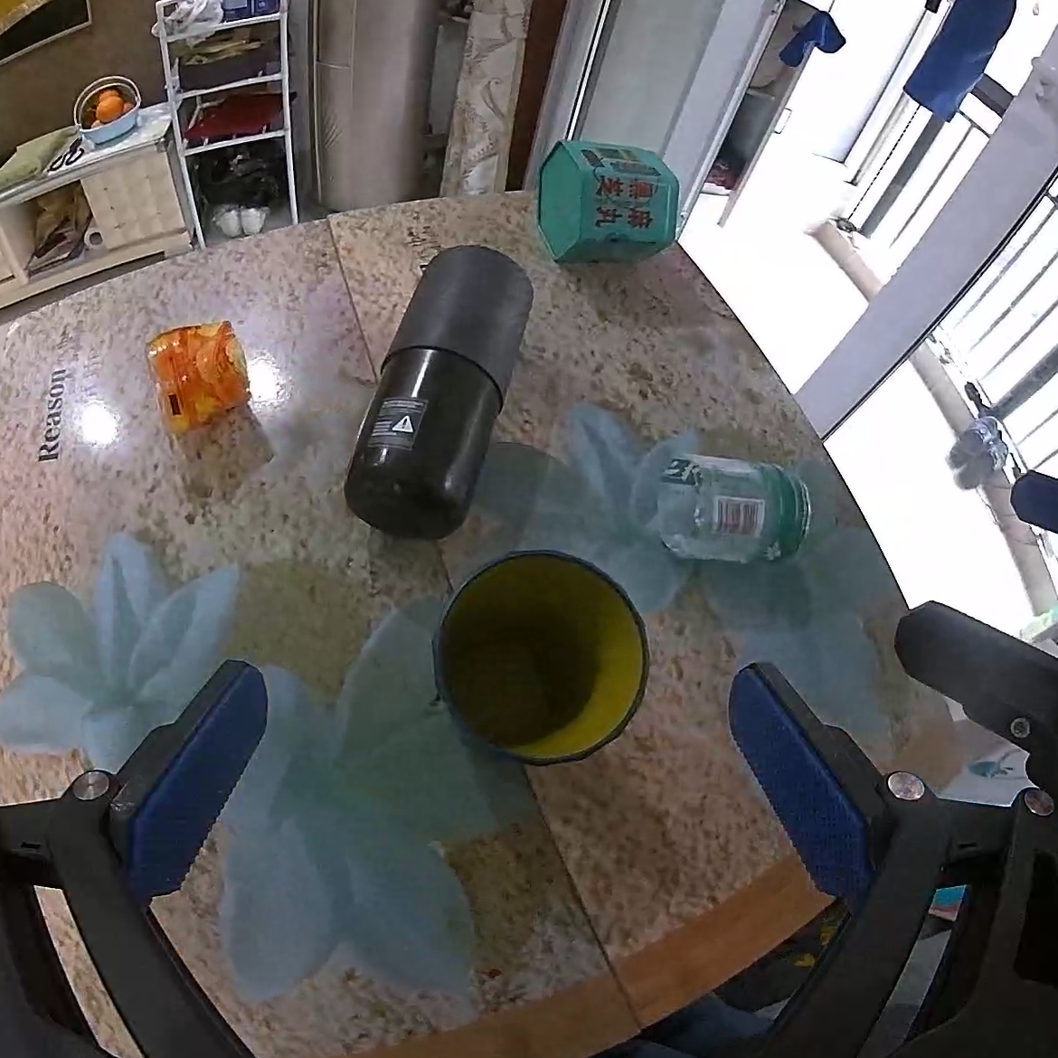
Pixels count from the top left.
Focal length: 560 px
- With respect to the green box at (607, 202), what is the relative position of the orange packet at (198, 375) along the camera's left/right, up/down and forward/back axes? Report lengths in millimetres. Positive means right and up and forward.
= [-257, -160, -97]
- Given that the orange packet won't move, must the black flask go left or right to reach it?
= left
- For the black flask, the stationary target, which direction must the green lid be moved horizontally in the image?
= left
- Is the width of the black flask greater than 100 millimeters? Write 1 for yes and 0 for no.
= 0
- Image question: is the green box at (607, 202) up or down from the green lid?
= up
